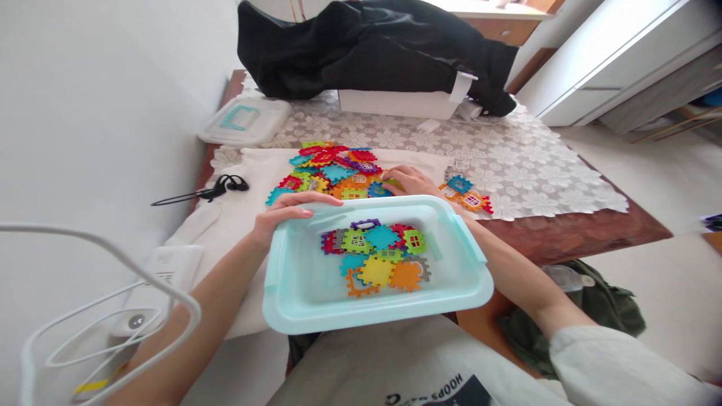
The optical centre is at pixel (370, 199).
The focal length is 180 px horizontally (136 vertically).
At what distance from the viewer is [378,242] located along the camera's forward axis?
0.305 metres

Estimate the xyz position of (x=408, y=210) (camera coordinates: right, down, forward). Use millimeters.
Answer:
(66, 25, 310)

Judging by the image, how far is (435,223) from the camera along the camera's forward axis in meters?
0.285

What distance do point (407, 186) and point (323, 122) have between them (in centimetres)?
37.8

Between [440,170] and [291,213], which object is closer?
[291,213]

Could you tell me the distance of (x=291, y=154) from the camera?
0.411 meters

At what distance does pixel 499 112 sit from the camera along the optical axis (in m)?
0.551

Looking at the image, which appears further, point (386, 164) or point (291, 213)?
point (386, 164)

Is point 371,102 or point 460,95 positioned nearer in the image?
point 460,95

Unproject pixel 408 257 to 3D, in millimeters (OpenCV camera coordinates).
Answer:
(69, 136, 317)

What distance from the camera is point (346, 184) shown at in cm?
37.2

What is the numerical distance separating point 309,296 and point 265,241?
12.4cm

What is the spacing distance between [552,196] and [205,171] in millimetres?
833

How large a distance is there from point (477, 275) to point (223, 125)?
68.2 cm

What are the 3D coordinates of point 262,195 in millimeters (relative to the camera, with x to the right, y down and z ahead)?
(-219, -10, 365)

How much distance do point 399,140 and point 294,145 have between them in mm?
280

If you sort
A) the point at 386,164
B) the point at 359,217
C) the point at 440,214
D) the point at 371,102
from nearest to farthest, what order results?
the point at 440,214 → the point at 359,217 → the point at 386,164 → the point at 371,102

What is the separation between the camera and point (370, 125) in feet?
1.721

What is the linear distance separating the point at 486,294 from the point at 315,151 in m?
0.425

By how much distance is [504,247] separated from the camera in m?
0.302

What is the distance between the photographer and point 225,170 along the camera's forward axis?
1.283ft

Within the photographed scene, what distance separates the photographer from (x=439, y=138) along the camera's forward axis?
0.517 metres

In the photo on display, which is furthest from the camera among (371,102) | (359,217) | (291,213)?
(371,102)
